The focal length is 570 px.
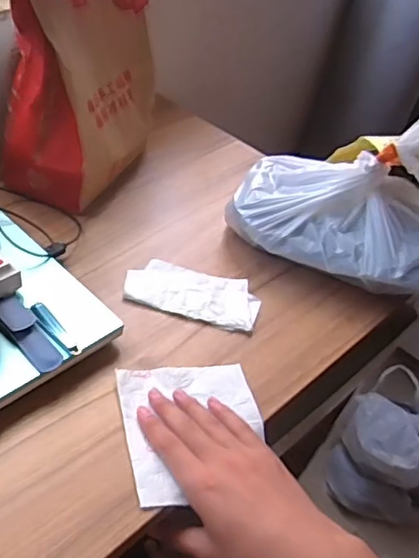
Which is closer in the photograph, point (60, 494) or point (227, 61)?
point (60, 494)

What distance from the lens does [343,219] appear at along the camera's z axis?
24.24 inches

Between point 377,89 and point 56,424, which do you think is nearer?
point 56,424

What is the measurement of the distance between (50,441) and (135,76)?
45.6 cm

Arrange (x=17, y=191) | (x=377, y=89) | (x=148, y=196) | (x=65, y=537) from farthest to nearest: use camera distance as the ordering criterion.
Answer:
(x=377, y=89) → (x=148, y=196) → (x=17, y=191) → (x=65, y=537)

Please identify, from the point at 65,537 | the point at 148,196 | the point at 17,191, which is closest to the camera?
the point at 65,537

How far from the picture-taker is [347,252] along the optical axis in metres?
0.594

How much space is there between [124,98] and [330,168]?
0.814ft

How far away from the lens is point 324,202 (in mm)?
612

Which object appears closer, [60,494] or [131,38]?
[60,494]

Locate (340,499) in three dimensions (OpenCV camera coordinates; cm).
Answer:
(28.1, 49.2, 128.5)

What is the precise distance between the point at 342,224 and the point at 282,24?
2.210 ft

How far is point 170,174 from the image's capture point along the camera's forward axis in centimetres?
74.8

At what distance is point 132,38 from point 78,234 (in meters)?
0.242

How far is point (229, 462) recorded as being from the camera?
425mm

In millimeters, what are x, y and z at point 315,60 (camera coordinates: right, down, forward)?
(197, -422, 1199)

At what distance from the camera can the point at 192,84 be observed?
1177mm

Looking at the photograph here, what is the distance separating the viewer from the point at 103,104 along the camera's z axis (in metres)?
0.635

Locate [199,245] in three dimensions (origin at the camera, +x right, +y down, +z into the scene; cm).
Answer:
(-1.4, -3.5, 65.1)

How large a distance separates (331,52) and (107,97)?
0.686m

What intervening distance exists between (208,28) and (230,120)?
0.580ft

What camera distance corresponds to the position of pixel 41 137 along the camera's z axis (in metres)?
0.597

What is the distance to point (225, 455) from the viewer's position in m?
0.431
